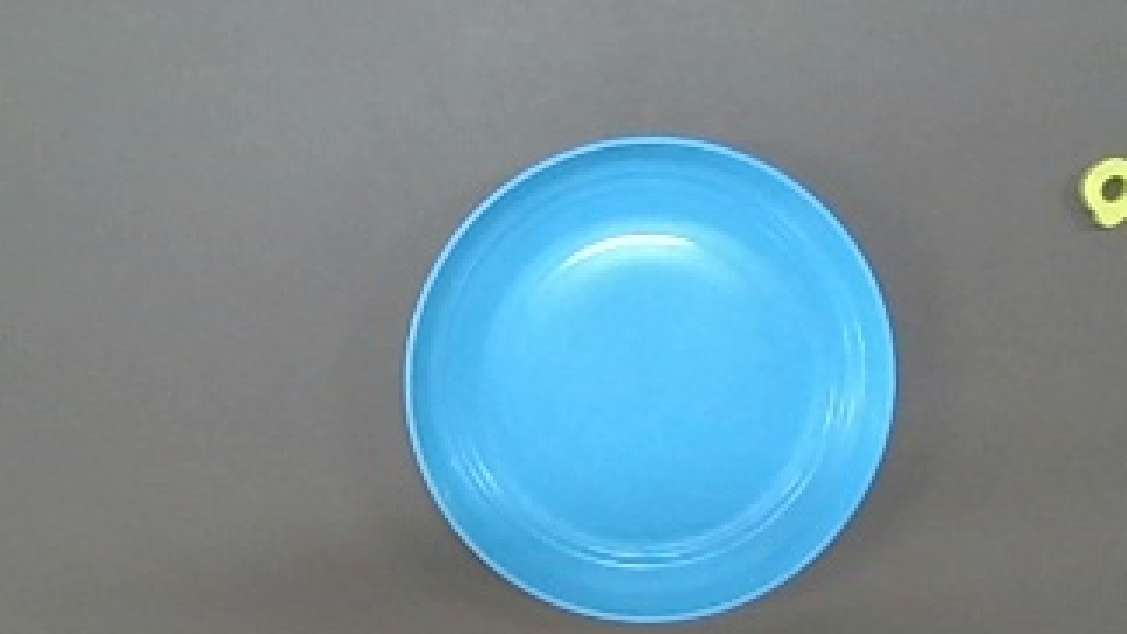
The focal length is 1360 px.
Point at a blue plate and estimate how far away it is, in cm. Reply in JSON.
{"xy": [652, 380], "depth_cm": 56.6}
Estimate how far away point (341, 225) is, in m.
0.563
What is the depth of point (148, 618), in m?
0.583
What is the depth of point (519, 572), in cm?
56.1
